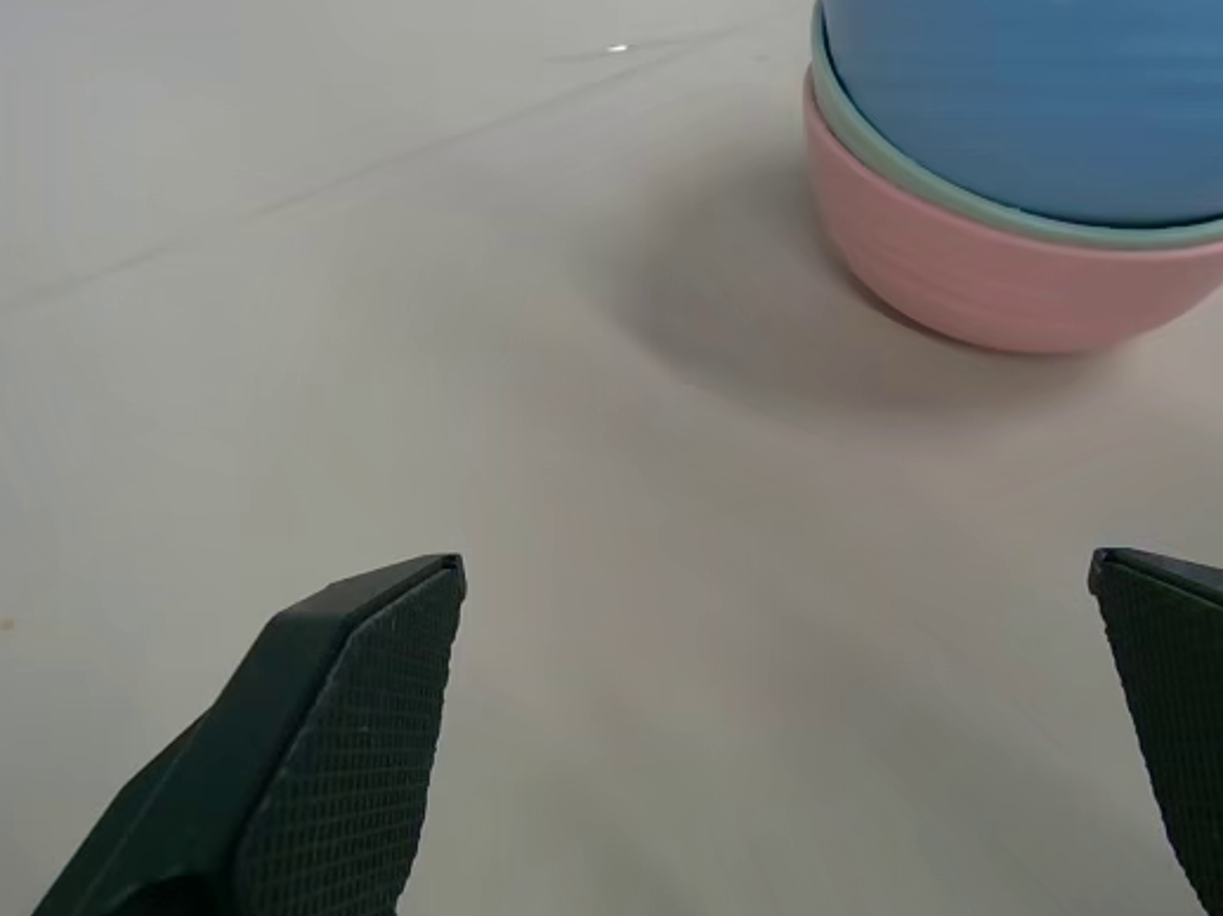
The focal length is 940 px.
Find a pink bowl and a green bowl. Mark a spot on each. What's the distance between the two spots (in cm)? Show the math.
Pink bowl: at (990, 286), depth: about 22.5 cm
Green bowl: at (865, 142), depth: about 22.1 cm
Difference across the image: about 4.5 cm
Depth difference = 22.5 - 22.1 = 0.4 cm
Total distance = sqrt(difference across the image^2 + depth difference^2) = sqrt(4.5^2 + 0.4^2) = 4.5 cm
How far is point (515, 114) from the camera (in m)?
0.34
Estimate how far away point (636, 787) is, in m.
0.18
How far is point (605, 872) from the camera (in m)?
0.17
